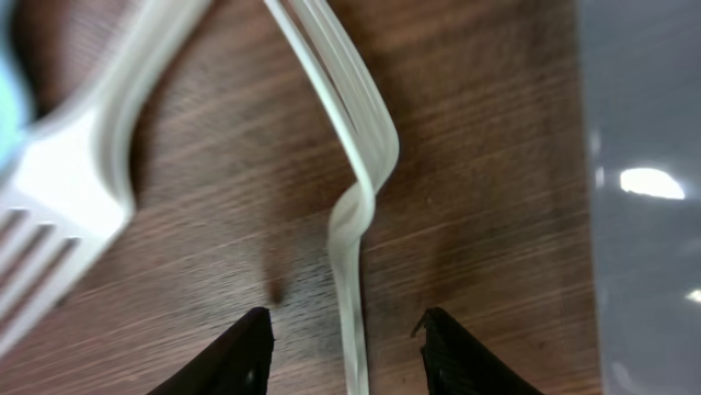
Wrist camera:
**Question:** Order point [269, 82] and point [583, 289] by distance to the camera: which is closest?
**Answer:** point [269, 82]

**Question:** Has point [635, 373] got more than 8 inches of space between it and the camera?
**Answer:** no

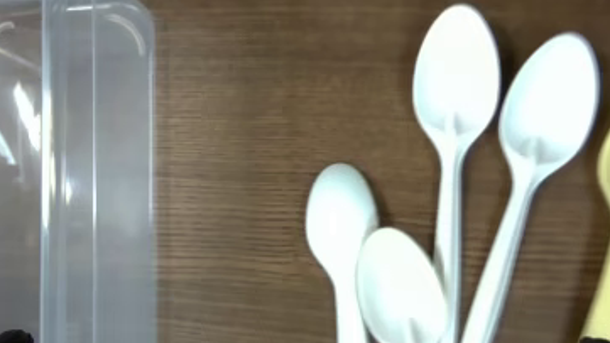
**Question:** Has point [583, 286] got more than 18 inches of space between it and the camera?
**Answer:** no

